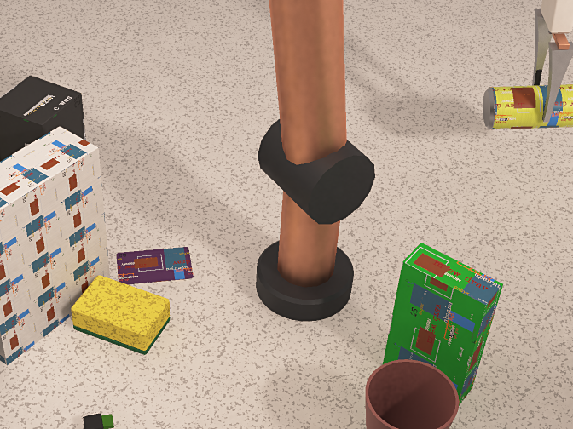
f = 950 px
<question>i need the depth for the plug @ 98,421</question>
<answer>About 0.936 metres</answer>
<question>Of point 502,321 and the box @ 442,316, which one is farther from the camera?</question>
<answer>Point 502,321</answer>
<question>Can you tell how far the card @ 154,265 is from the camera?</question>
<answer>About 1.120 metres</answer>
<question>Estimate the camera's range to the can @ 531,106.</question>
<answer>About 1.151 metres</answer>
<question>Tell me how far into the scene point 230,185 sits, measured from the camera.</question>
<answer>About 1.241 metres</answer>
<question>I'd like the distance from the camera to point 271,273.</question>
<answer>About 1.074 metres</answer>
